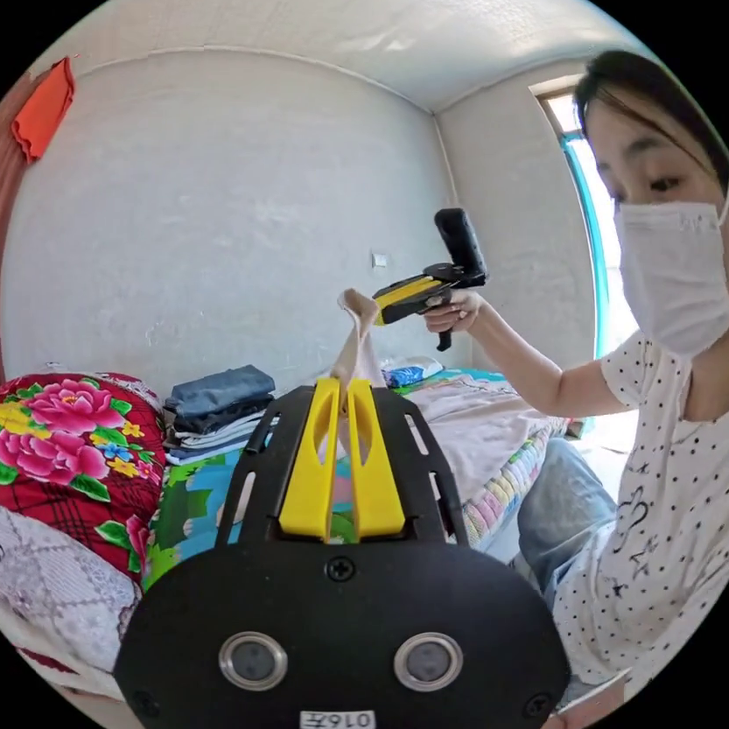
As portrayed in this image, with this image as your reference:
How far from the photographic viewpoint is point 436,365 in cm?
162.5

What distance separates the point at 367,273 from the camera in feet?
5.646

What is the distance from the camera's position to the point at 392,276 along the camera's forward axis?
6.099ft

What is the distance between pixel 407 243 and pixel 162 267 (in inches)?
70.19

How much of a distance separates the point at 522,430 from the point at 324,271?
139.4 centimetres

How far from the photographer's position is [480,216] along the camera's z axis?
2.180 m

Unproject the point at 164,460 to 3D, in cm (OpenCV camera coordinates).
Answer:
(-66.3, 31.7, 61.2)

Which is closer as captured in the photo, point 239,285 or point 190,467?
point 190,467

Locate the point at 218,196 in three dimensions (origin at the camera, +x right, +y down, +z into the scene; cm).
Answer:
(-82.3, -98.5, 107.9)

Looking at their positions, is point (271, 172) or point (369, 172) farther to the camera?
point (369, 172)

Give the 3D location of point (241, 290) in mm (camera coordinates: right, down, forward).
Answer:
(-678, -417, 1241)

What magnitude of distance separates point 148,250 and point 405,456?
1.543 metres

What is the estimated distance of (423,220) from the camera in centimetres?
202.6

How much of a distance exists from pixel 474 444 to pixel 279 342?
3.807 feet

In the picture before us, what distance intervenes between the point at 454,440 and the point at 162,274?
1536 millimetres

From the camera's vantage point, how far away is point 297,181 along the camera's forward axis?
134.7 cm

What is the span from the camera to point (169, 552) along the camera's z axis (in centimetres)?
31.4

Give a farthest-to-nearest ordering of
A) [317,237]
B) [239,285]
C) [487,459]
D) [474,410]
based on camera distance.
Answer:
[317,237] → [239,285] → [474,410] → [487,459]

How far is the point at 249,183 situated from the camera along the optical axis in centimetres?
117.1

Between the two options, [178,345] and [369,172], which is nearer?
[178,345]

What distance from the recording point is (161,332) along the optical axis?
100.2 cm

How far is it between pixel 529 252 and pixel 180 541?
286.9 centimetres

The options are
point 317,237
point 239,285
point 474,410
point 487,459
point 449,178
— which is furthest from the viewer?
point 449,178
